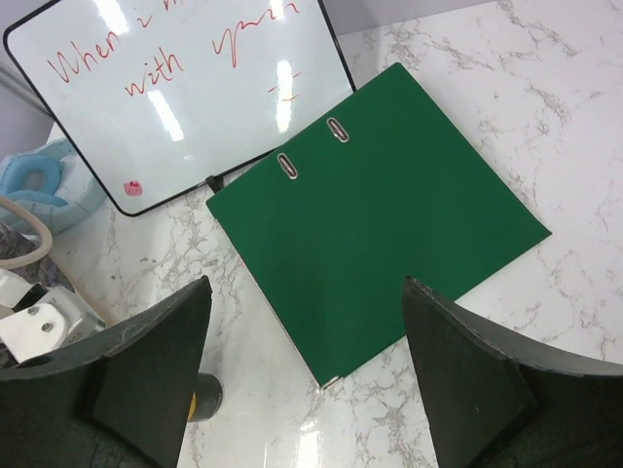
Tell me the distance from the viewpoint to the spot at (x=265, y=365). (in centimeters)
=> 47.7
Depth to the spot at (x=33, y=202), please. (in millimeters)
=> 621
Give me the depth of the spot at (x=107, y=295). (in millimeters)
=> 602
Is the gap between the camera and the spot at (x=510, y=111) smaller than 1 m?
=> yes
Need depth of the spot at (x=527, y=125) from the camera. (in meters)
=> 0.482
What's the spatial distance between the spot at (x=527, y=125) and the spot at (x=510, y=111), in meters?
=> 0.030
